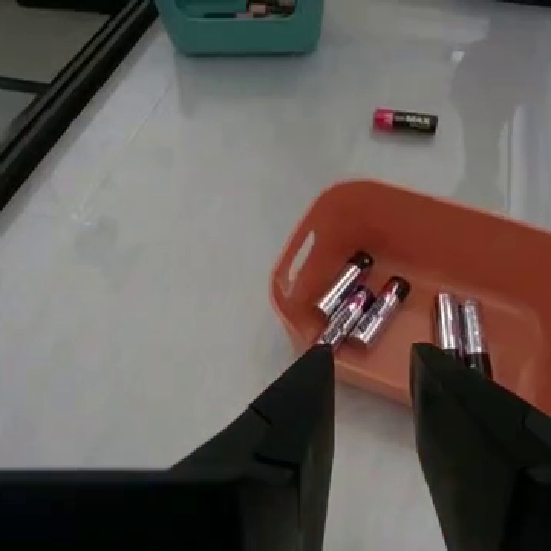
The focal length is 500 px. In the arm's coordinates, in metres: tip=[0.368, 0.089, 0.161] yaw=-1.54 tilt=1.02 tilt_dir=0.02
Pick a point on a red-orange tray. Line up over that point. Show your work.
Red-orange tray: at (527, 260)
Going straight down, the gripper lands at: (342, 526)
Error right in the image ≈ 0.101 m
Error up in the image ≈ 0.121 m
Image right, in the arm's axes = (cos(yaw), sin(yaw)) = (cos(-1.54), sin(-1.54)) = (0.031, -1.000)
Image up, in the arm's axes = (-sin(yaw), cos(yaw)) = (1.000, 0.031)
Move = error right × image right + error up × image up = 0.101 × (0.031, -1.000) + 0.121 × (1.000, 0.031) = (0.124, -0.097) m
Target = tip + move = (0.368, 0.089) + (0.124, -0.097) = (0.492, -0.008) m
Distance to move = √(0.124² + (-0.097)²) = 0.157 m
Lined up before the move (within 0.02 m)? 0.157 ≥ 0.02, so no
